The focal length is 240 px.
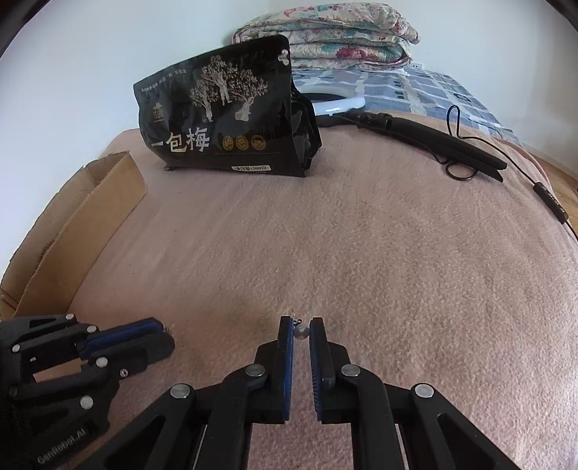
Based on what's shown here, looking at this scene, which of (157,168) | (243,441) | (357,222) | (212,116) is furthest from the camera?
(157,168)

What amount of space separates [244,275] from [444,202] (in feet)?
0.63

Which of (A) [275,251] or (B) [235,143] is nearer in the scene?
(A) [275,251]

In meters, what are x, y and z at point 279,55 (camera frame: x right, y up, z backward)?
(-0.010, 0.156, -0.167)

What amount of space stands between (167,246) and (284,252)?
0.364ft

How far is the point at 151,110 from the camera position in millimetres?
251

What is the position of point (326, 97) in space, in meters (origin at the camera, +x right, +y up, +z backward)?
(0.076, 0.292, -0.448)

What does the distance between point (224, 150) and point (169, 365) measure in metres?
0.21

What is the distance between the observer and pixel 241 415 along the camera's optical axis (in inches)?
2.11

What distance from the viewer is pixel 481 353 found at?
3.93 inches

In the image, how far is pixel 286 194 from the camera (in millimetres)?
227

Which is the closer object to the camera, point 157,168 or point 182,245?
point 182,245

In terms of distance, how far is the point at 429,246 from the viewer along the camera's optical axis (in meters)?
0.16

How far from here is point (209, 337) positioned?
0.451 ft

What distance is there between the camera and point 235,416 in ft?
0.17

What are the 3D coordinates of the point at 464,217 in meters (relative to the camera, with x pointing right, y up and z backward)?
(0.159, 0.020, -0.178)

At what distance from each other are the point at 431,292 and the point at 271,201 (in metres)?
0.15

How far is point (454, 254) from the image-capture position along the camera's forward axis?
6.02 inches

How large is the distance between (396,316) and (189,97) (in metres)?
0.29

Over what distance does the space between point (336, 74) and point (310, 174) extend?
2.275 ft

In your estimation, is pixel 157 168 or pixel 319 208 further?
pixel 157 168

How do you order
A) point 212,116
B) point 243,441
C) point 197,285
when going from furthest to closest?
point 212,116 → point 197,285 → point 243,441

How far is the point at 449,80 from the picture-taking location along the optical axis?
0.76 meters
